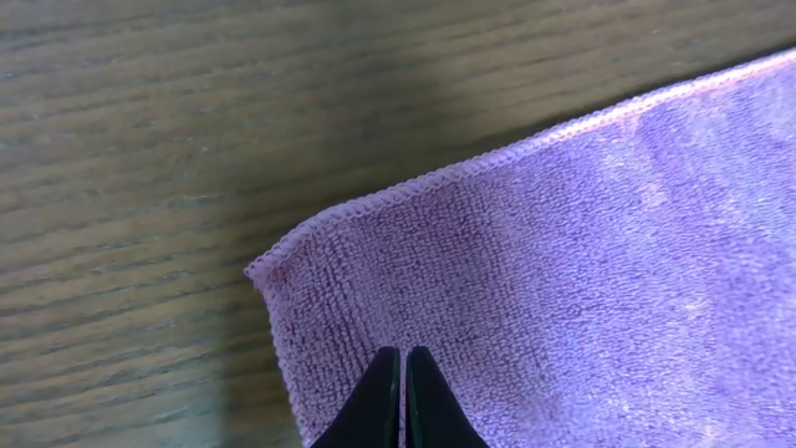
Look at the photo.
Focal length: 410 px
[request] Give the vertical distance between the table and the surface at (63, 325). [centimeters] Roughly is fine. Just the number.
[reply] 0
